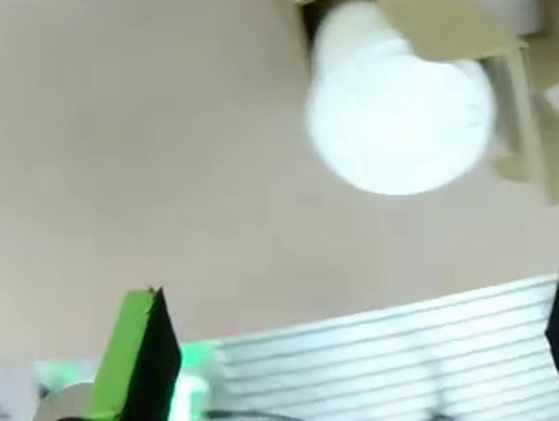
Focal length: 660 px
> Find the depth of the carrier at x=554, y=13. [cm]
43.4 centimeters
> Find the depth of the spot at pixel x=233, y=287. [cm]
57.6 centimeters
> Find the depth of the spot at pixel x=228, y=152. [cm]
50.9 centimeters
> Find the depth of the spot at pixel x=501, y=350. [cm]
81.9 centimeters
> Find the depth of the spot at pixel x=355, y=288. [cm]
58.0 centimeters
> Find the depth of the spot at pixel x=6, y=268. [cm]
56.3 centimeters
